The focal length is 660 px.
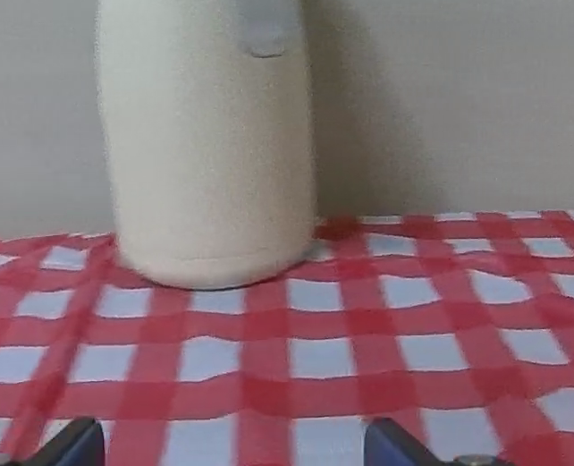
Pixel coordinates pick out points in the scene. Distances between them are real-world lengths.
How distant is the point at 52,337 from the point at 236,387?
0.379ft

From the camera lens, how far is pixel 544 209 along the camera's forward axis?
51.7 cm

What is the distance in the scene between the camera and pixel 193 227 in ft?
1.234

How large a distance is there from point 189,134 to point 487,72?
248mm

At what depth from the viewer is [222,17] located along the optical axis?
0.334 metres

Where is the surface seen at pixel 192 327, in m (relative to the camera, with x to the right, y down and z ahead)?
(-0.051, 0.051, 0.353)

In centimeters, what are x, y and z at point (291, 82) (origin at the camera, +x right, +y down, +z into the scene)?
(0.3, -8.5, 37.1)

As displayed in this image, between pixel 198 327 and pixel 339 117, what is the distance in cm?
21.2

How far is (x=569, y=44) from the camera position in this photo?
0.470m

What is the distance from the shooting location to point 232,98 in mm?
353

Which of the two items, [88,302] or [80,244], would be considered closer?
[88,302]

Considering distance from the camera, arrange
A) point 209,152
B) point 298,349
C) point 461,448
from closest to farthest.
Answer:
point 461,448 → point 298,349 → point 209,152

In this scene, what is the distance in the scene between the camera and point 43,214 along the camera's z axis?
51.3cm

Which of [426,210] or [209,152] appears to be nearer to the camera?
[209,152]

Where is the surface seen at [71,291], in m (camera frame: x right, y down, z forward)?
(-0.133, 0.035, 0.393)

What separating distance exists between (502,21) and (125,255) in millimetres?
320

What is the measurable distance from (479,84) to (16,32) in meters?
0.352

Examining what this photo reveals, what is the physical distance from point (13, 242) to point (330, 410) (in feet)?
0.965

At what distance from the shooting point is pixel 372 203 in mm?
513

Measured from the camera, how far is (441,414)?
0.278 m

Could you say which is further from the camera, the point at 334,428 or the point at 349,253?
the point at 349,253

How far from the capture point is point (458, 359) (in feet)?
1.033

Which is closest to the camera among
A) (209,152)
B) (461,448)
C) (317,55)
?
(461,448)
